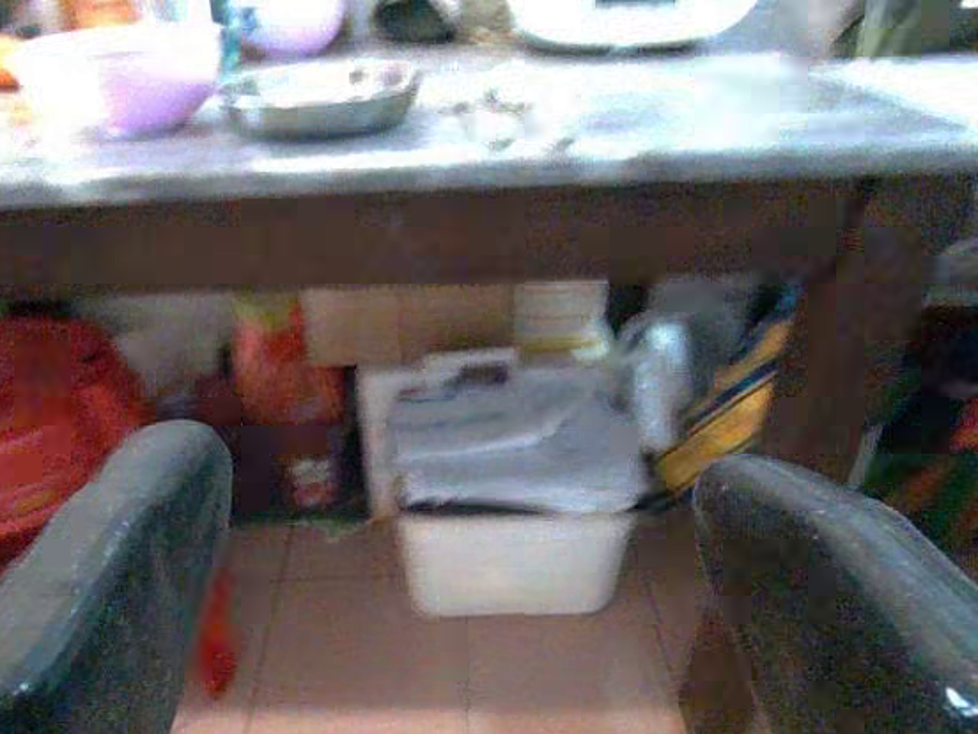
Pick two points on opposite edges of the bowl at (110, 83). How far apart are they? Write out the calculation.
Actual size ≈ 16.0 cm
Opposite edges: (23, 93), (217, 71)
Size in the image = √((217 - 23)² + (93 - 71)²) = 195 px
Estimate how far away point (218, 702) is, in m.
0.971
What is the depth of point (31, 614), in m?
0.061
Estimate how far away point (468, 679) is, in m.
0.981
